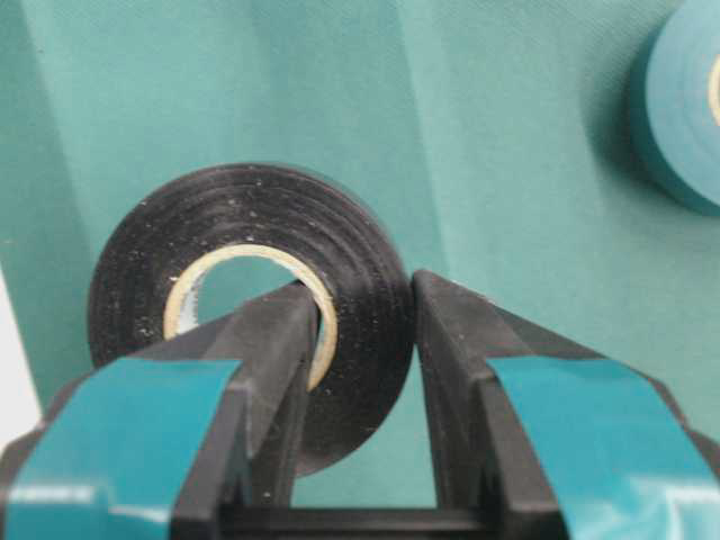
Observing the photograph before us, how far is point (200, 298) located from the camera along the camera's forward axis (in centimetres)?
22.5

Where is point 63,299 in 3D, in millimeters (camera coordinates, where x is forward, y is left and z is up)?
(226, 90, -11)

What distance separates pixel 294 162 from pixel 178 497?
16.6cm

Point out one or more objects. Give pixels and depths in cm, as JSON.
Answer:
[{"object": "black roll", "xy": [362, 293], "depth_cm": 14.1}]

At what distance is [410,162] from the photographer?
8.86 inches

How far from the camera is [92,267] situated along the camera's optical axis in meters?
0.227

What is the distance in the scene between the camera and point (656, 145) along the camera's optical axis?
20.8 cm

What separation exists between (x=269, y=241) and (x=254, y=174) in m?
0.013

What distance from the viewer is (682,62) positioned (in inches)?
8.12

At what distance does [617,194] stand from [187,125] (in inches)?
5.38

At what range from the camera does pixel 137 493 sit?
0.226 ft

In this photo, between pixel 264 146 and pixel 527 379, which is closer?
pixel 527 379

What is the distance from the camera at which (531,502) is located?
6.9 cm

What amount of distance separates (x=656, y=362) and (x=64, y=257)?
18.9cm

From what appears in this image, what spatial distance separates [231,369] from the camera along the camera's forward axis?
92 mm

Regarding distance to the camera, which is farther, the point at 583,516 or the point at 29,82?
the point at 29,82

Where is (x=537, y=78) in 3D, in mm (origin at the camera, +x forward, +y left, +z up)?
(225, -60, 59)
